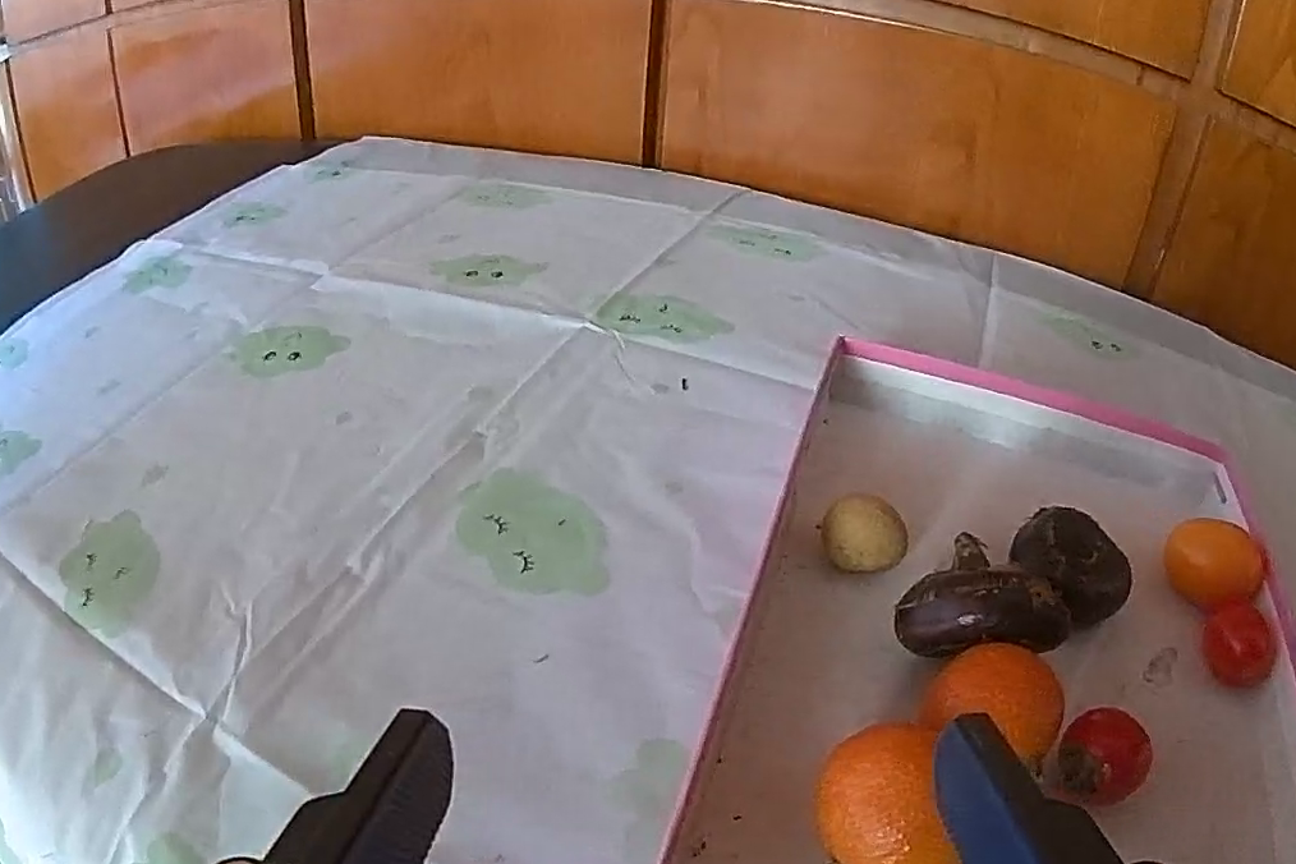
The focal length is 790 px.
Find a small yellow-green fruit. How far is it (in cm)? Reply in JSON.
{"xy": [862, 532], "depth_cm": 24.6}
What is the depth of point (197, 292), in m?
0.400
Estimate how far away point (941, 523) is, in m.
0.283
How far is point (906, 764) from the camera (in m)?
0.165
